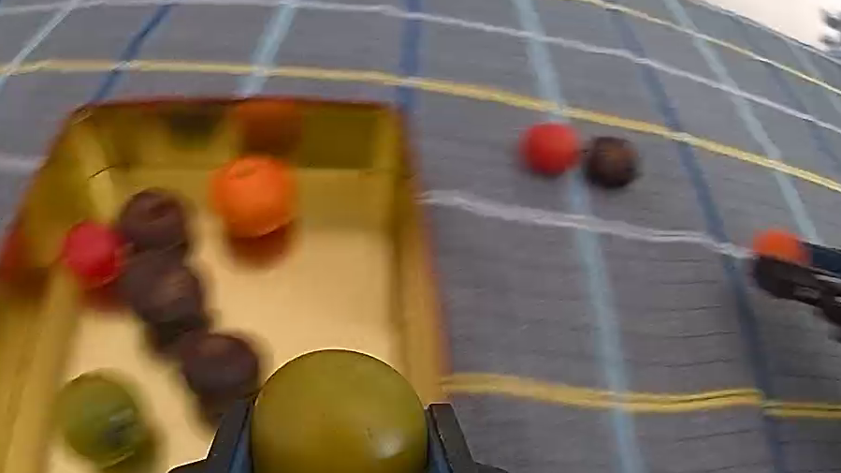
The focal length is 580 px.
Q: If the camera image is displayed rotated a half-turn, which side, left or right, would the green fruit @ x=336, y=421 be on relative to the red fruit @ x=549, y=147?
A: right
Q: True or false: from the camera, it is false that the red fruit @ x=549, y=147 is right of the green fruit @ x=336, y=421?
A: false
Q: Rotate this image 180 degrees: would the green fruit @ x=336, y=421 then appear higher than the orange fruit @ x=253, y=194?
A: yes
